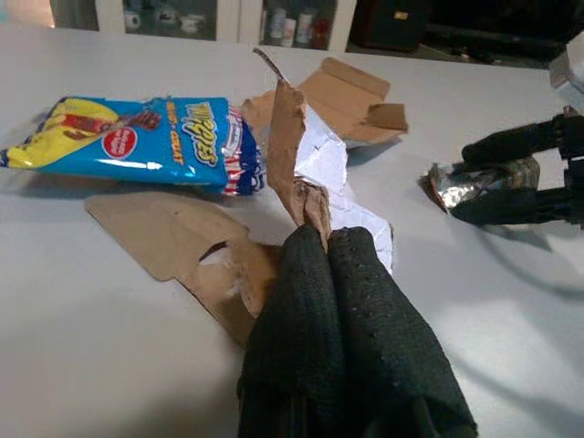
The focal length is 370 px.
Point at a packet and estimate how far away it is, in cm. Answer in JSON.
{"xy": [171, 140], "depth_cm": 22.4}
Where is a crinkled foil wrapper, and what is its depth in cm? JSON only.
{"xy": [457, 182], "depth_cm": 28.4}
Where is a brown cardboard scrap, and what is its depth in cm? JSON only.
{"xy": [167, 230], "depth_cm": 20.7}
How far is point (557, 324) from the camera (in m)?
0.21
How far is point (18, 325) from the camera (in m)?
0.15
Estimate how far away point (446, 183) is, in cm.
28.6
